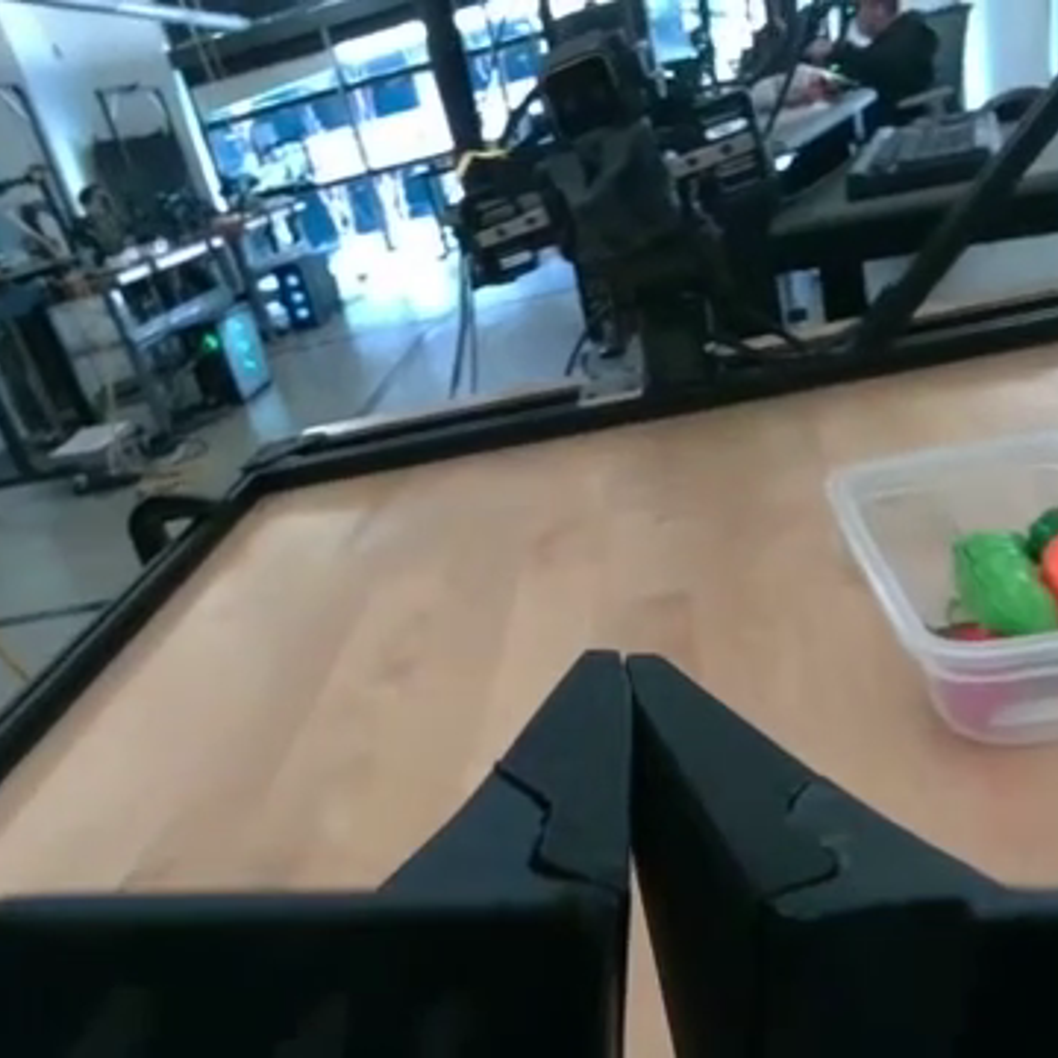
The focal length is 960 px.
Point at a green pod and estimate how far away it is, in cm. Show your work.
Pixel: (1003, 598)
Edges: (962, 607), (1036, 570)
Size in the image = sqrt((1036 - 962)^2 + (607 - 570)^2) = 83 px
True size: about 3.1 cm
Depth = focal length * true size / size in the image = 960 * 3.1 / 83 = 35.9 cm
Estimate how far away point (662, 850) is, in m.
0.084
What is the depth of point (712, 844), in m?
0.069
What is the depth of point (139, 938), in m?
0.035
